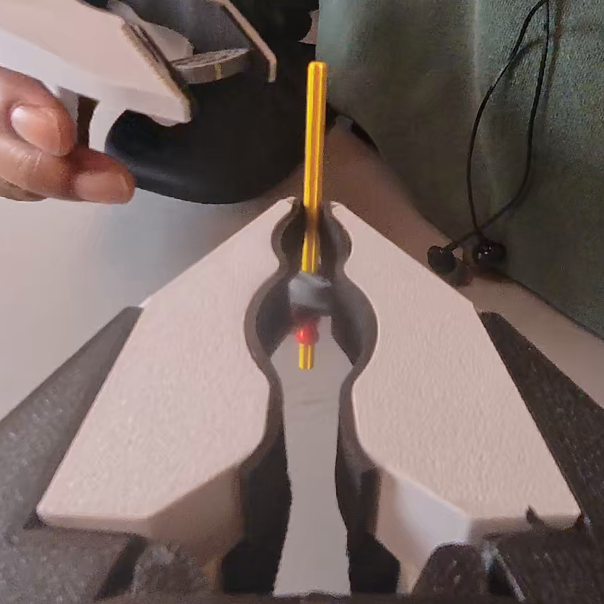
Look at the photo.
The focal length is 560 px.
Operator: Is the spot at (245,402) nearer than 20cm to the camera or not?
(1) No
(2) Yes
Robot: (2) Yes
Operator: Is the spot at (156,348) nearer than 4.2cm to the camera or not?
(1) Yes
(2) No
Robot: (2) No
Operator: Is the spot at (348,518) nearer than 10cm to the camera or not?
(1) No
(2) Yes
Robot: (1) No
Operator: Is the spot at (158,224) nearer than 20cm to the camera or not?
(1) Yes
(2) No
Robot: (2) No
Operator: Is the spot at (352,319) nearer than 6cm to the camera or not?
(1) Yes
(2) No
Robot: (2) No
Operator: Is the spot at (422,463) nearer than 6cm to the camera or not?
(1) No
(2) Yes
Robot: (1) No
